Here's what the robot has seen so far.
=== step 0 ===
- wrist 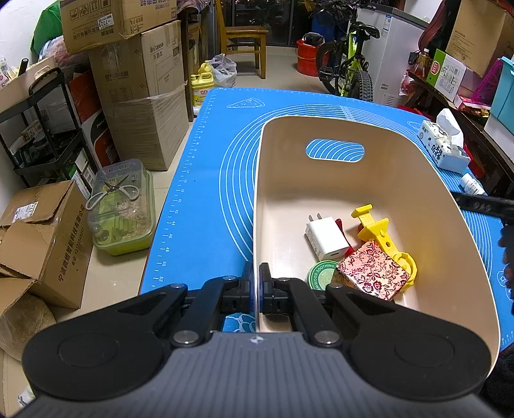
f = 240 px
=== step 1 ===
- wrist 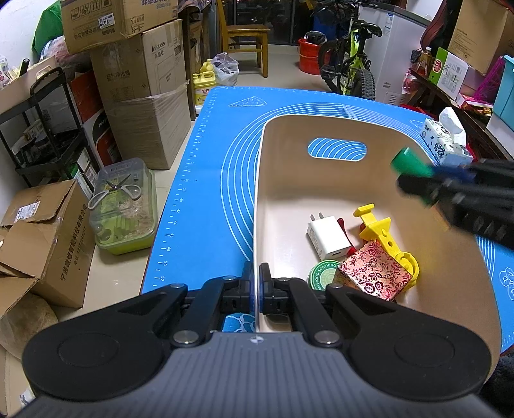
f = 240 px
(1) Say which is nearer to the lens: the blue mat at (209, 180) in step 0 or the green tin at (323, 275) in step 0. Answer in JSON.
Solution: {"value": "green tin"}
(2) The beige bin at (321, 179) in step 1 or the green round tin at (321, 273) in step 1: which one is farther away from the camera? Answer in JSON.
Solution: {"value": "beige bin"}
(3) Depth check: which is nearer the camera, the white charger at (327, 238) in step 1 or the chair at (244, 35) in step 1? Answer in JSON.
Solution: {"value": "white charger"}
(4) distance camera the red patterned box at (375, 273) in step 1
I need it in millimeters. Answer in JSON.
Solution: {"value_mm": 201}
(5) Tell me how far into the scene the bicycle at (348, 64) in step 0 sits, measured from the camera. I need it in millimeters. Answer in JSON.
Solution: {"value_mm": 931}
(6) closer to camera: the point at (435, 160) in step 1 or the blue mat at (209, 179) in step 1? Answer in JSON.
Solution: {"value": "blue mat at (209, 179) in step 1"}
